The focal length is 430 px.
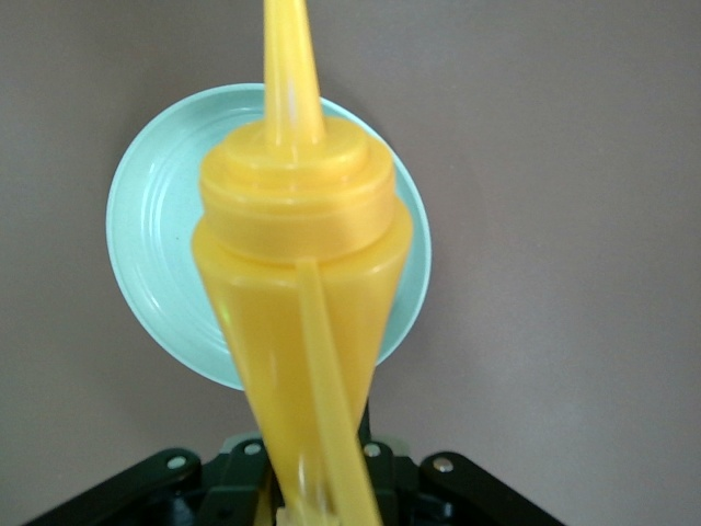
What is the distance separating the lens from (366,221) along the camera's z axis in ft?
0.446

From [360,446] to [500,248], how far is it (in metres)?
0.192

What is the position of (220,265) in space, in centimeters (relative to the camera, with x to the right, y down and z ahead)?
(-3.9, 0.0, 12.4)

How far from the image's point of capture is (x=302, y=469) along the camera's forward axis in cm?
11.4

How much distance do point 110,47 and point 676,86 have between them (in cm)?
32.5

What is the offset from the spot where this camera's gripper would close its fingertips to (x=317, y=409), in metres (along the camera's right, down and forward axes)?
(0.003, -0.028, -0.071)

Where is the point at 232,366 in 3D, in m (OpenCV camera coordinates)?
(-0.084, 0.071, 0.296)

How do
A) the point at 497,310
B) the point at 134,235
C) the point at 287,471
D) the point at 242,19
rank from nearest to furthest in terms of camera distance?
1. the point at 287,471
2. the point at 242,19
3. the point at 134,235
4. the point at 497,310

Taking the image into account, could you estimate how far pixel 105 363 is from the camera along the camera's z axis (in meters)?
0.329

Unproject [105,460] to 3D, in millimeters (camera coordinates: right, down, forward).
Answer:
(-216, 171, 366)

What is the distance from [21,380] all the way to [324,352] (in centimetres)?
36.9

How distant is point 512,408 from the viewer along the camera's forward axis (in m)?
0.317

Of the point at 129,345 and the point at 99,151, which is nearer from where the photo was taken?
the point at 99,151

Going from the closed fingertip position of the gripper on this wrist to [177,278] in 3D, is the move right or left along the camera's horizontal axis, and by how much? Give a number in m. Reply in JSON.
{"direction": "left", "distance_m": 0.108}

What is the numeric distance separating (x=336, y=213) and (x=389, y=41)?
6.31 inches

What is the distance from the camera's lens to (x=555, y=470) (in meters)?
0.335

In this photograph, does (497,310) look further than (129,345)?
No

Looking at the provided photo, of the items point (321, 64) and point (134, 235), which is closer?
point (321, 64)

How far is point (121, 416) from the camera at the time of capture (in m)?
0.347

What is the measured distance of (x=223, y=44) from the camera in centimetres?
24.1

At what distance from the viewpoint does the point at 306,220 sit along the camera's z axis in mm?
122

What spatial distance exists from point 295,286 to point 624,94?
0.234 meters

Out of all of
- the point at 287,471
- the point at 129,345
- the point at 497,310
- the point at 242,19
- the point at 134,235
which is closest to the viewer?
the point at 287,471

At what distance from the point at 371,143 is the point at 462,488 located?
187 millimetres

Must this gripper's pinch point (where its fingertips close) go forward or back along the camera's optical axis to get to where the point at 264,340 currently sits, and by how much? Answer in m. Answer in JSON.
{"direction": "back", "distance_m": 0.051}

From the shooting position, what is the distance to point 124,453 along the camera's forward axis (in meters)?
0.361

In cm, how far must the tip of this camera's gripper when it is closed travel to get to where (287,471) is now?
4.9
